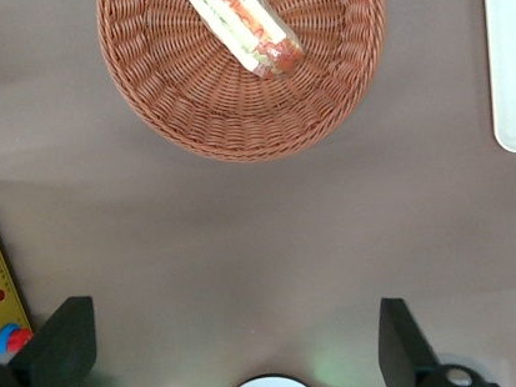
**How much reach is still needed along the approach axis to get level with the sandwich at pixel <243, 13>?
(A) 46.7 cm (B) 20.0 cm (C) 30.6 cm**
(C) 30.6 cm

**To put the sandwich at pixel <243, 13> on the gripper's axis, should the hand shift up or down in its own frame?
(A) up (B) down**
(A) up

